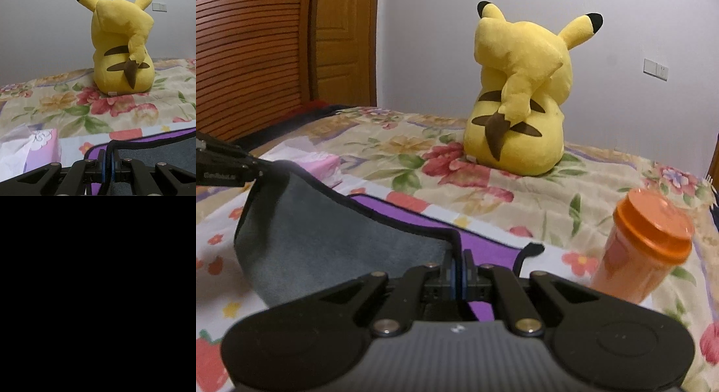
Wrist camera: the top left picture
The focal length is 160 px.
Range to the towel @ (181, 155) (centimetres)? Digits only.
18.8
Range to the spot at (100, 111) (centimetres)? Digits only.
47.2
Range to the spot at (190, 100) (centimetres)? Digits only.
48.4
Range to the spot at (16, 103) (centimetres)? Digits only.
56.9
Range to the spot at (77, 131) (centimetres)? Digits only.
40.1
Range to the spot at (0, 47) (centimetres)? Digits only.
131.7
